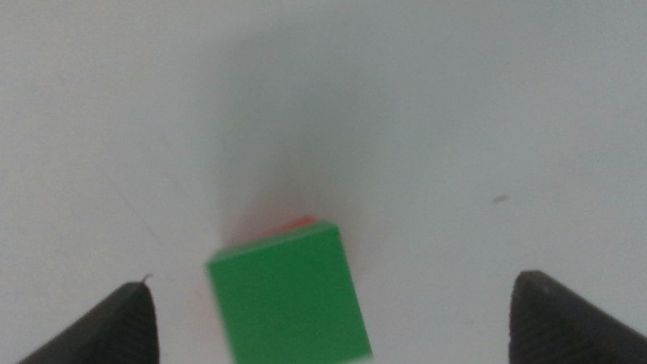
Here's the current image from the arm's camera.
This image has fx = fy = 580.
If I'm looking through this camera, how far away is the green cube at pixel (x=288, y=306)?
It's roughly 20.4 centimeters from the lens.
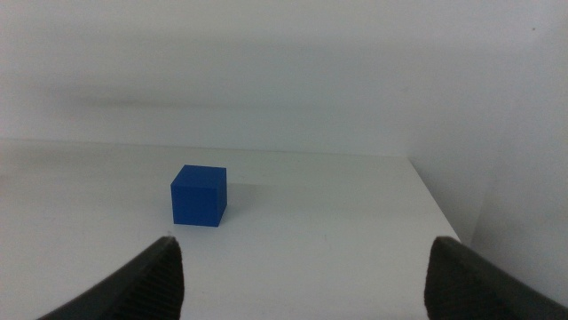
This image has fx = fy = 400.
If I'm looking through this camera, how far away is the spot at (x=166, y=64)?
It's roughly 59.3 centimeters from the lens.
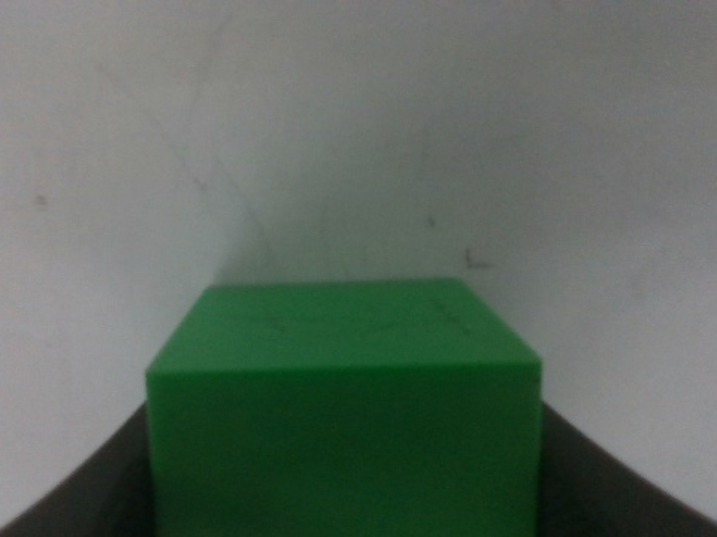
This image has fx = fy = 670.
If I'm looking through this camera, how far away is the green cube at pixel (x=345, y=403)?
It's roughly 9.1 centimeters from the lens.
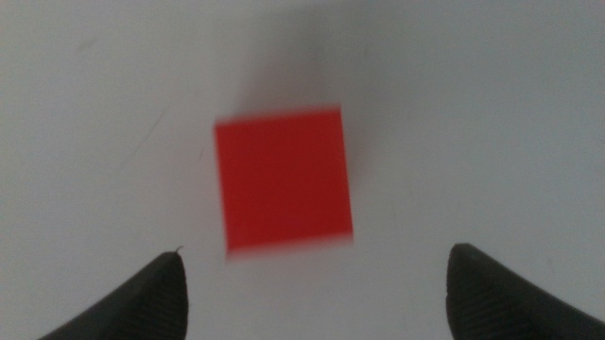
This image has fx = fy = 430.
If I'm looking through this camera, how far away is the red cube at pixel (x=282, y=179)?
It's roughly 16.1 centimeters from the lens.
